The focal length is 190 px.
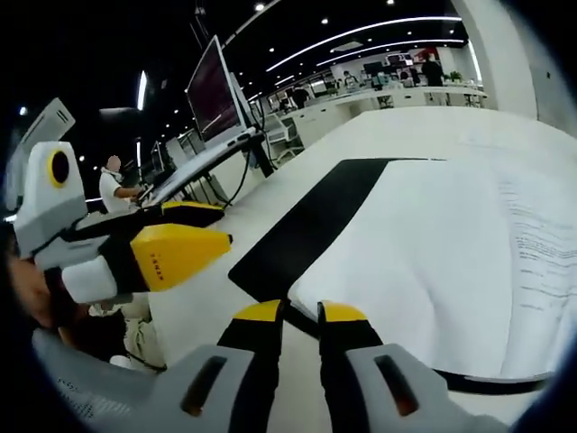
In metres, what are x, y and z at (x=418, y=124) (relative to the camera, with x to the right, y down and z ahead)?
(0.367, -0.290, 0.429)

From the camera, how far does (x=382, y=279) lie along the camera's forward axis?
5.53 inches

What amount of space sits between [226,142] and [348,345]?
0.380 meters

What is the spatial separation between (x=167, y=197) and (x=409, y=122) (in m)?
0.690

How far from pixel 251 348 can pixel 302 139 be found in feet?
9.541

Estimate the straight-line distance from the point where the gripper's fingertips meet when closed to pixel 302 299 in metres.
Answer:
0.032

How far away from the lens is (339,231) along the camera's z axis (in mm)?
214

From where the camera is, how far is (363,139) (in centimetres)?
46.5

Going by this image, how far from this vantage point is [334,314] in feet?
0.311

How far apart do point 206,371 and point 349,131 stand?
69.0 cm

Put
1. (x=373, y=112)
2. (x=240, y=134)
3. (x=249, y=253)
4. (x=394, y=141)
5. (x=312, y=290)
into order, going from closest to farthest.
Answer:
(x=312, y=290)
(x=249, y=253)
(x=240, y=134)
(x=394, y=141)
(x=373, y=112)

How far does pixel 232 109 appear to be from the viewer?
330mm

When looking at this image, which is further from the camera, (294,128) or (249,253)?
(294,128)

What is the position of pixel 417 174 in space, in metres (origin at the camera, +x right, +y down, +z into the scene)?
(0.179, -0.070, 0.234)

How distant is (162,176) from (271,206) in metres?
0.433

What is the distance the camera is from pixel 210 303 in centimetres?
19.7

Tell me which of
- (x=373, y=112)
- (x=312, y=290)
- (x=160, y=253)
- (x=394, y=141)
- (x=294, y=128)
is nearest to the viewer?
(x=160, y=253)

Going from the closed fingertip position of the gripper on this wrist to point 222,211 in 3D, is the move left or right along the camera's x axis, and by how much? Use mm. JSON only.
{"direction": "left", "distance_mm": 59}

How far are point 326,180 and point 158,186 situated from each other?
48.7 cm

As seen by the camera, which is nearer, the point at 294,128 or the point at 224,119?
the point at 224,119

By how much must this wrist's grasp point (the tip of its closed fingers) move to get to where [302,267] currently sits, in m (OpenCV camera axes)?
(0.002, -0.014, 0.068)

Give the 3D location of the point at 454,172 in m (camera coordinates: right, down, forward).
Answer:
(0.228, -0.070, 0.196)

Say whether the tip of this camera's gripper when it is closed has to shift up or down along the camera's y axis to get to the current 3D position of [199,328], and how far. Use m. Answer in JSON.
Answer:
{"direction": "down", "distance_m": 0.059}

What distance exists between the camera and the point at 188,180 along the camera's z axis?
0.304 m

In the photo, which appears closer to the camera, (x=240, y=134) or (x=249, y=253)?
(x=249, y=253)

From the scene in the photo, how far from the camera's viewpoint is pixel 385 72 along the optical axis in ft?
11.555

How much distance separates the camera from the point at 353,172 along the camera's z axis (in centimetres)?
31.9
